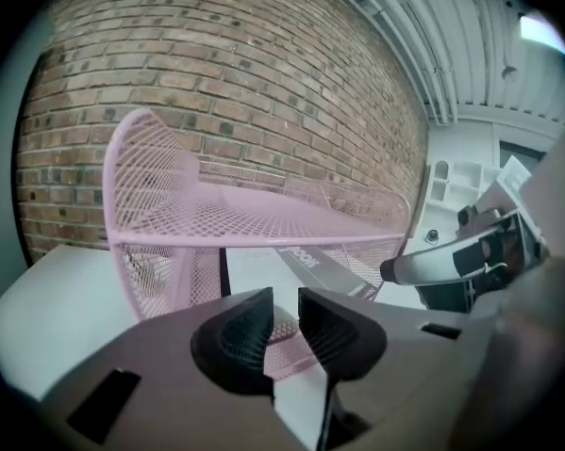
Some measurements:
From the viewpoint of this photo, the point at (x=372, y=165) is 730 mm away.
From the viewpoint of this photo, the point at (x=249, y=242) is 56 mm away.
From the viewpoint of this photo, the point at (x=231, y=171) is 398 mm away.
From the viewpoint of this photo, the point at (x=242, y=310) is 70 mm away.
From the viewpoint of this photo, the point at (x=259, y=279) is 144 mm away.
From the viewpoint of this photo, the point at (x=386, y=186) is 901 mm away.
